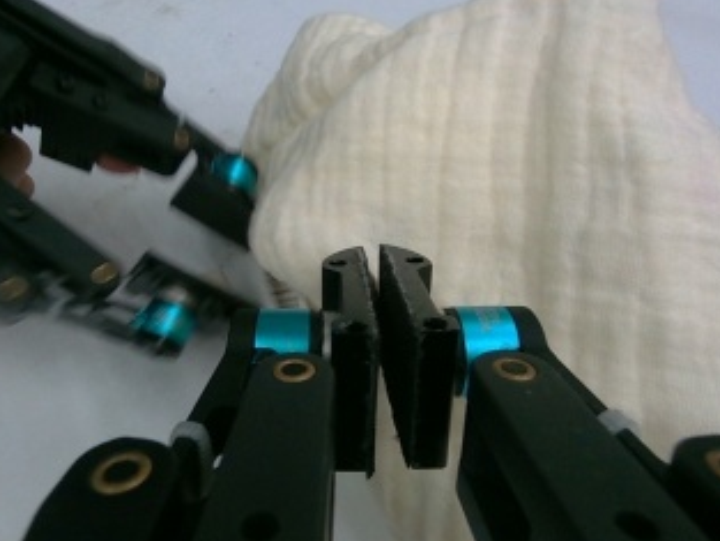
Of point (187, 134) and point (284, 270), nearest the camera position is point (284, 270).
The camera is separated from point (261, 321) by 3.3in.
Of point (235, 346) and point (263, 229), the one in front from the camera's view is point (235, 346).
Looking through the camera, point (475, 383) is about 2.7in away.
